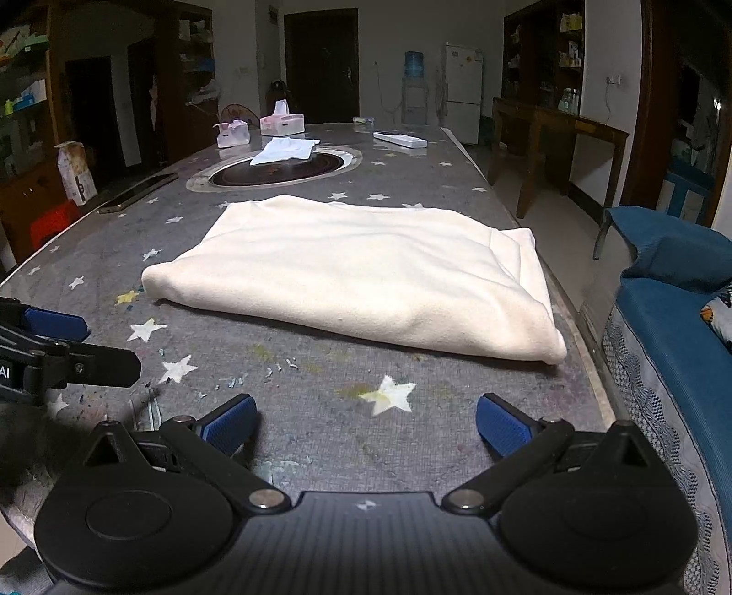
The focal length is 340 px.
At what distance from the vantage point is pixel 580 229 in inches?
78.78

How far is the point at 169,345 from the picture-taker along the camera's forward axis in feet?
0.621

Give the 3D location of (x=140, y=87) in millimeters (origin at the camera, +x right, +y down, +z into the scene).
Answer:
(-2980, -3038, 2970)

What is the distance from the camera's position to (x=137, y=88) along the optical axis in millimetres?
2968

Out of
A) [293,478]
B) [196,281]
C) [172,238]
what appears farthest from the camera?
[172,238]

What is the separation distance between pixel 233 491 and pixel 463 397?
12.6 cm

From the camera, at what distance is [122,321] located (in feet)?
0.679

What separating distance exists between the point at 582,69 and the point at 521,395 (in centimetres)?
318.6

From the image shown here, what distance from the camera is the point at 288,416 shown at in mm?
152

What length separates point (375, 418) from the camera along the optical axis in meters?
0.152

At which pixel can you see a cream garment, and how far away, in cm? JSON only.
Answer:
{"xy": [357, 270], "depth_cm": 20.5}

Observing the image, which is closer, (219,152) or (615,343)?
(219,152)

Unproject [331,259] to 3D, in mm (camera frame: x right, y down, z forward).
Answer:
(-23, -38, 219)

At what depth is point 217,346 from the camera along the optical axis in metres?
0.188

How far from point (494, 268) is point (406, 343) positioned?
3.14 inches

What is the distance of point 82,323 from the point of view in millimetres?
187

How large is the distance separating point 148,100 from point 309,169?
4569mm
